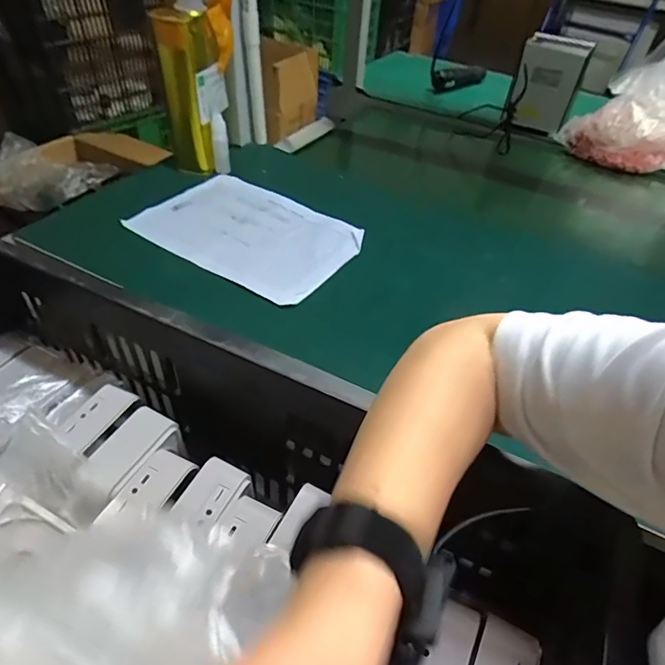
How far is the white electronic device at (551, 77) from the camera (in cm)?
93.8
